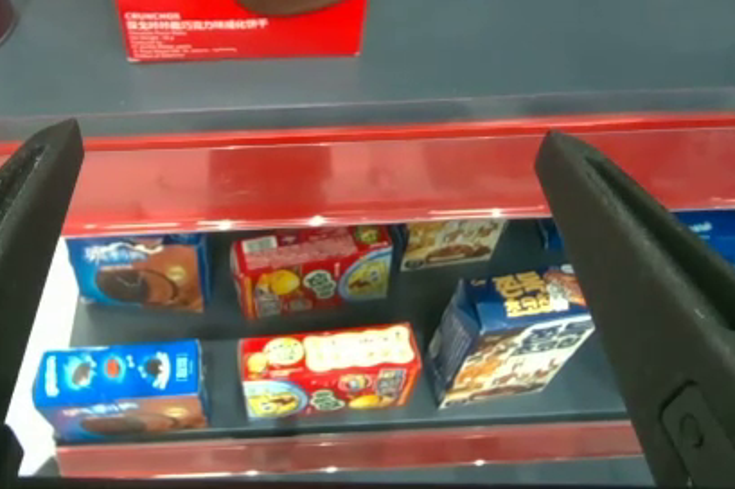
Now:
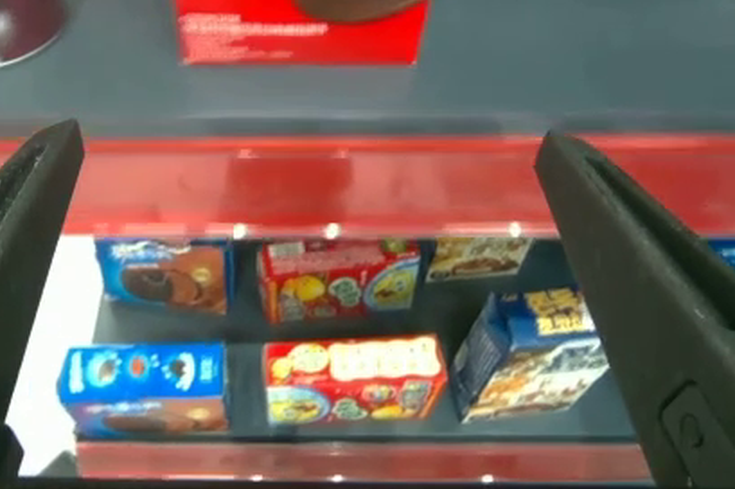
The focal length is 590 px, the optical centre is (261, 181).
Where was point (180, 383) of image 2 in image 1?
[157, 382]
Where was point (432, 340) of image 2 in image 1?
[405, 328]
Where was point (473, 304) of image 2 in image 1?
[443, 290]
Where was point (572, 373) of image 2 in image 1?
[542, 353]
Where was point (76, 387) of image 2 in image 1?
[51, 391]
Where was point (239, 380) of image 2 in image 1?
[216, 376]
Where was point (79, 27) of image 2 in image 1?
[25, 30]
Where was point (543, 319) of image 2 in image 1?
[511, 301]
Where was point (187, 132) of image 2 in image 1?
[132, 130]
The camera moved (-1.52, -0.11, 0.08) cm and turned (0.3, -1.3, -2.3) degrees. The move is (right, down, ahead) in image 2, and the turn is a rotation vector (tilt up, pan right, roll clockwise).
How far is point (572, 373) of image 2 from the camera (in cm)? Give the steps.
Match in image 1: (542, 353)
Lens distortion: small
Corrected for the turn = (542, 353) rotated by (-0.3, 1.3, 2.3) degrees = (552, 370)
Shift in x = 552 - 572 = -20 px
Pixels from centre = 552 - 261 = 291 px
Depth = (focal length * move right - pixels from centre * move ahead) / shift = (590 * (-1.52) - 291 * 0.08) / (-20) = (-896.8 - 23.28) / (-20) = -920.08 / (-20) = 46.0 cm
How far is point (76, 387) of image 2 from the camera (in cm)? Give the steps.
Match in image 1: (51, 391)
Lens distortion: small
Corrected for the turn = (51, 391) rotated by (-0.3, 1.3, 2.3) degrees = (57, 385)
Shift in x = 57 - 76 = -19 px
Pixels from centre = 57 - 261 = -204 px
Depth = (focal length * move right - pixels from centre * move ahead) / shift = (590 * (-1.52) - (-204) * 0.08) / (-19) = (-896.8 - (-16.32)) / (-19) = -880.48 / (-19) = 46.3 cm
